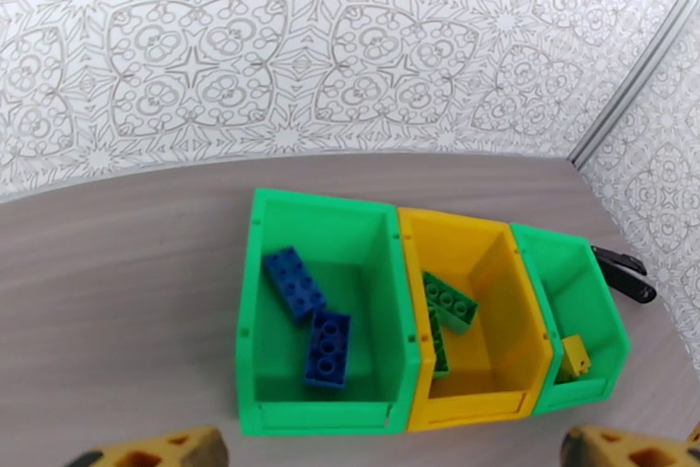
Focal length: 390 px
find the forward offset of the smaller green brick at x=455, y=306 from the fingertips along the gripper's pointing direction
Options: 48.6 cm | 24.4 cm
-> 24.4 cm
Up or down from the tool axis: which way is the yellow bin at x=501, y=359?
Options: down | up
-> down
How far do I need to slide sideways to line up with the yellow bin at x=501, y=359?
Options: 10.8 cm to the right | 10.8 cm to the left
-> 10.8 cm to the right
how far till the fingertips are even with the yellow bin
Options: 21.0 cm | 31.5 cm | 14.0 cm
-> 21.0 cm
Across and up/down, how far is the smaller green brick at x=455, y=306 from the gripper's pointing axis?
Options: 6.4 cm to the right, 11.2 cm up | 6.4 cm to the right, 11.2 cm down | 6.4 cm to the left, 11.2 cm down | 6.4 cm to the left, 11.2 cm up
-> 6.4 cm to the right, 11.2 cm down
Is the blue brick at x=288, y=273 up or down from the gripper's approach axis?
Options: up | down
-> down
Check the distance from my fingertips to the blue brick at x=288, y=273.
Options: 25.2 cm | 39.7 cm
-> 25.2 cm
